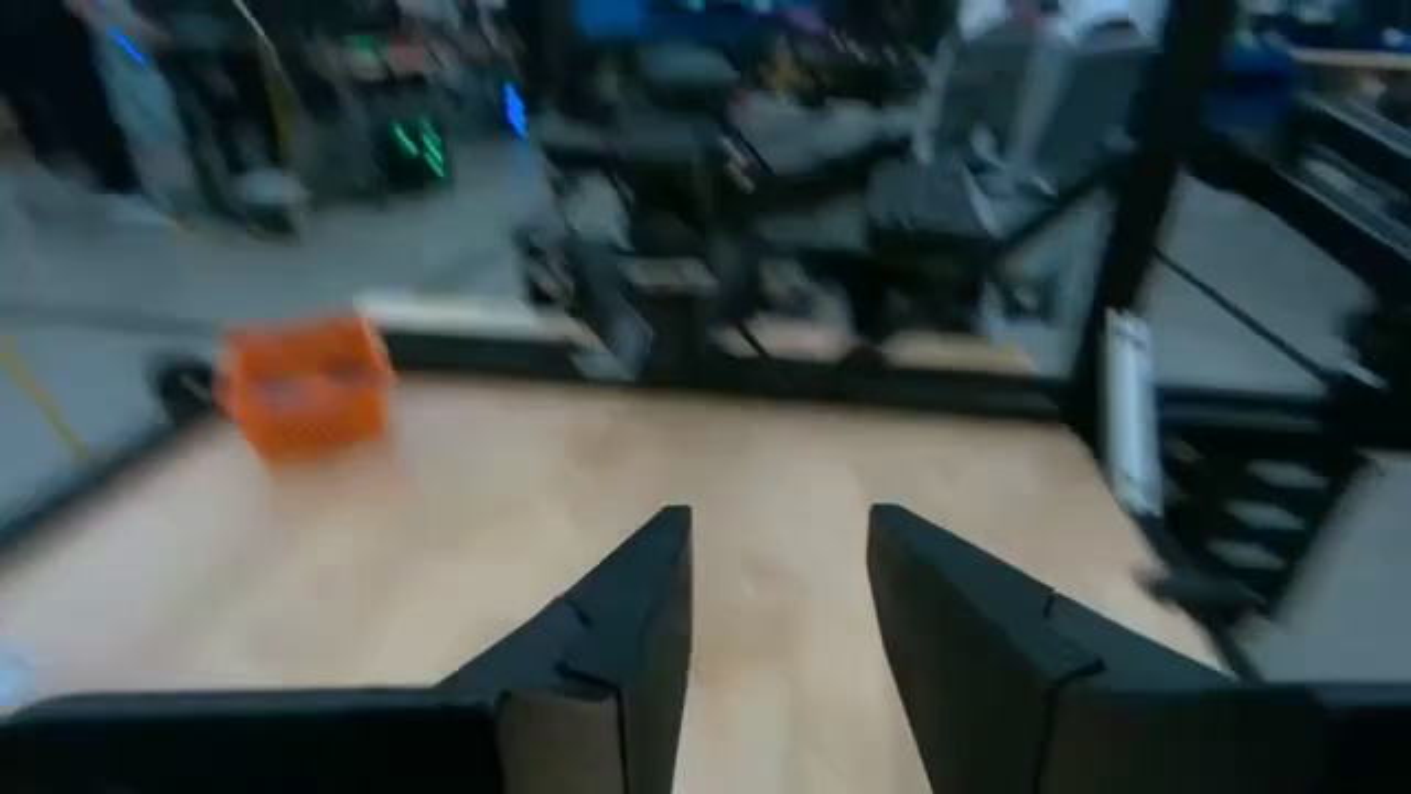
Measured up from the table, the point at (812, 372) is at 2 cm.
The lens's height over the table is 32 cm.
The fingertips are 25 cm off the table.
